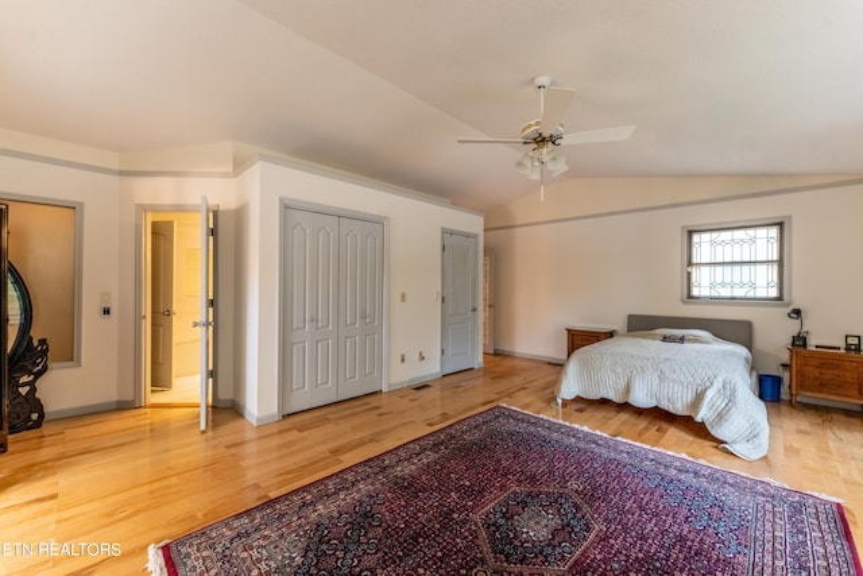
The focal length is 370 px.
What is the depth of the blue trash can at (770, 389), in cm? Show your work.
Edge pixels: (770, 373), (770, 402)
Real size ~ 33.6 cm
Size in the image = 402 - 373 = 29 px
Distance from the camera = focal length * real size / size in the image = 370 * 33.6 / 29 = 428.7 cm
